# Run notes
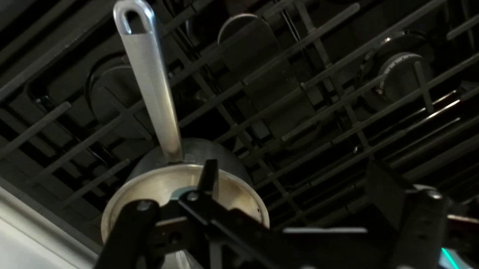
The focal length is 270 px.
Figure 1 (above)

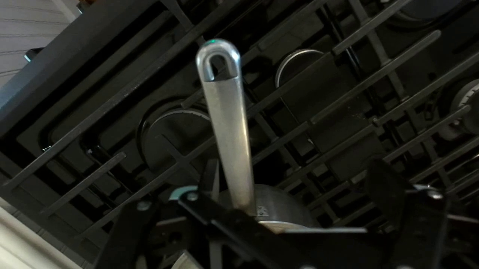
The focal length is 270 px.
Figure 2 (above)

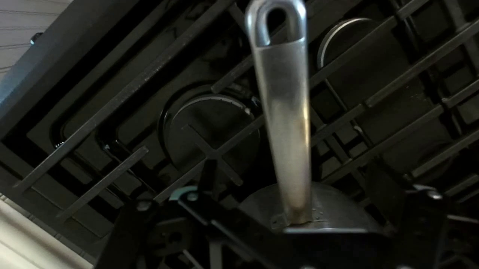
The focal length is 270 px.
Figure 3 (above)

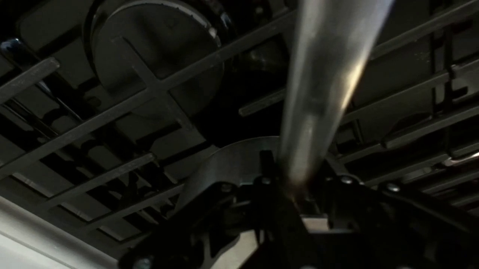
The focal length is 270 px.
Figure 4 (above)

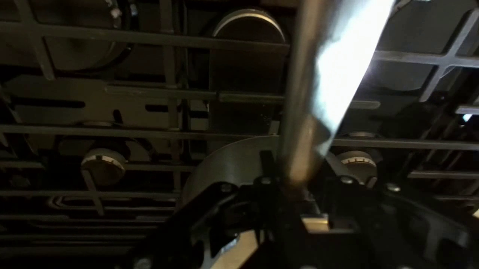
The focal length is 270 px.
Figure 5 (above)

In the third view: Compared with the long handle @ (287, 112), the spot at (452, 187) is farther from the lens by 0.16 metres.
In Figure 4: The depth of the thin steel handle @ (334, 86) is 0.10 metres.
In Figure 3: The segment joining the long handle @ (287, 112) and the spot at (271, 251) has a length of 0.09 metres.
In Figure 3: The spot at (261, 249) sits 0.08 metres from the camera.
